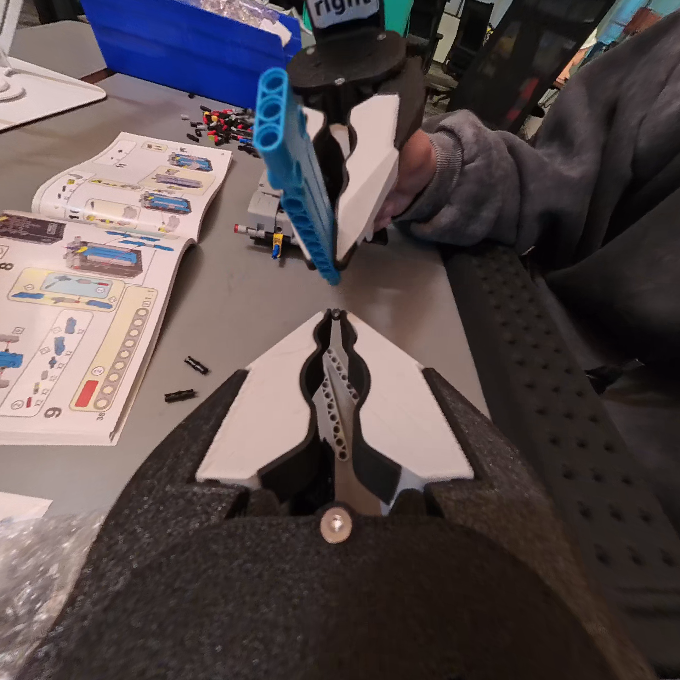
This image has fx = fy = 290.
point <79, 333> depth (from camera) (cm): 18
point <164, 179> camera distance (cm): 30
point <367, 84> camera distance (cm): 16
